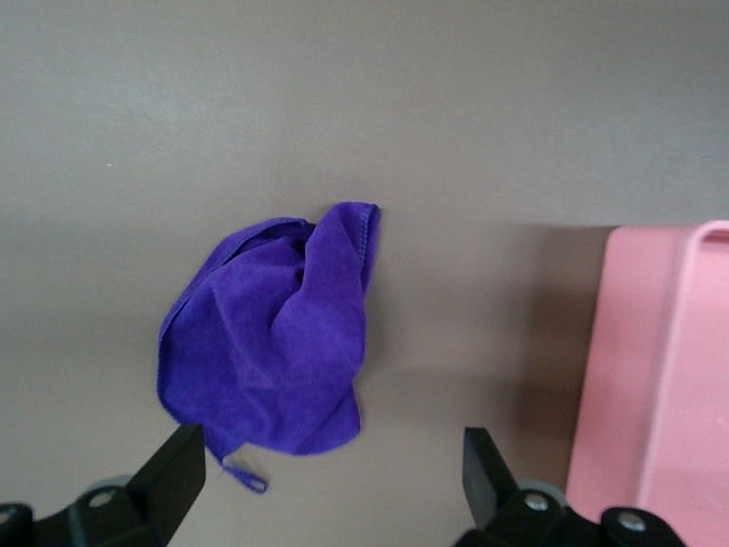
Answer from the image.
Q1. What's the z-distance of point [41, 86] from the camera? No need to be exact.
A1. Seen from the camera, point [41, 86] lies at a depth of 32 cm.

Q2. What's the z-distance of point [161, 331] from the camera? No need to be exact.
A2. Seen from the camera, point [161, 331] lies at a depth of 34 cm.

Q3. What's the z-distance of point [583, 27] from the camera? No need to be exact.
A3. Seen from the camera, point [583, 27] lies at a depth of 30 cm.

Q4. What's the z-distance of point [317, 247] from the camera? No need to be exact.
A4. Seen from the camera, point [317, 247] lies at a depth of 29 cm.

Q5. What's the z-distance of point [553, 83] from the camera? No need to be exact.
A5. Seen from the camera, point [553, 83] lies at a depth of 31 cm.

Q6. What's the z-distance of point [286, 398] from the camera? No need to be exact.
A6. Seen from the camera, point [286, 398] lies at a depth of 34 cm.

